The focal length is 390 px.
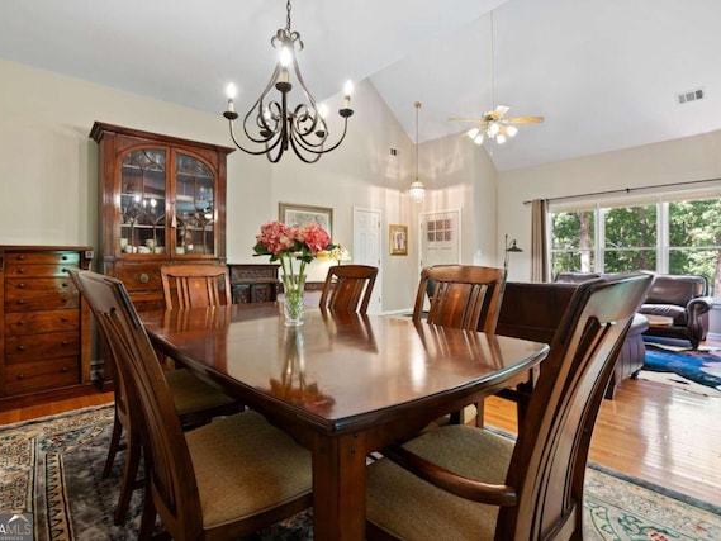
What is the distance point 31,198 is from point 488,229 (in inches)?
250

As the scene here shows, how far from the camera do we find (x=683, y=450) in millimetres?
2212

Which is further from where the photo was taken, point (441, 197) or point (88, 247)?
point (441, 197)

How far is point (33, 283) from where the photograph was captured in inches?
114

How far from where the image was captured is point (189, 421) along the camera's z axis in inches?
60.8

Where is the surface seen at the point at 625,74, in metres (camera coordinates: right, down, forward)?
(3.35, -2.49, 5.01)

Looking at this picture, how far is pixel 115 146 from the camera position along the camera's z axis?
130 inches

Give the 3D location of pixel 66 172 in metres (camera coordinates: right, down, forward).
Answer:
(-2.58, -0.86, 3.43)

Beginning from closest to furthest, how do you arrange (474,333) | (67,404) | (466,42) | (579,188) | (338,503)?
(338,503), (474,333), (67,404), (466,42), (579,188)

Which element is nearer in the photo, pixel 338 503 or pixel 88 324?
pixel 338 503

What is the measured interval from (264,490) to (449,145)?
6746 mm

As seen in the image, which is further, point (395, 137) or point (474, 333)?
point (395, 137)

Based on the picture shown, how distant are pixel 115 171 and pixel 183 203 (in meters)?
0.58

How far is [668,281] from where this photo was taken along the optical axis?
5.40m

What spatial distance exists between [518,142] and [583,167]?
1.10 metres

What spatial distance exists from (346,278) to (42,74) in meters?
3.24

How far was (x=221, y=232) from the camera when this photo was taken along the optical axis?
3.85 meters

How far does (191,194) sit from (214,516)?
3.33 m

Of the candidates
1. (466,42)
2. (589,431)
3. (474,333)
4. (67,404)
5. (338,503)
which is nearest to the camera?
(338,503)

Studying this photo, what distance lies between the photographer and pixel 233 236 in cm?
449

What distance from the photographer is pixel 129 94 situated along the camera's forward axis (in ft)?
12.3

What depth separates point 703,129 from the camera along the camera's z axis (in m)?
5.28

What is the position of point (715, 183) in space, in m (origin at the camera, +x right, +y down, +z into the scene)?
(4.74, -1.17, 5.30)
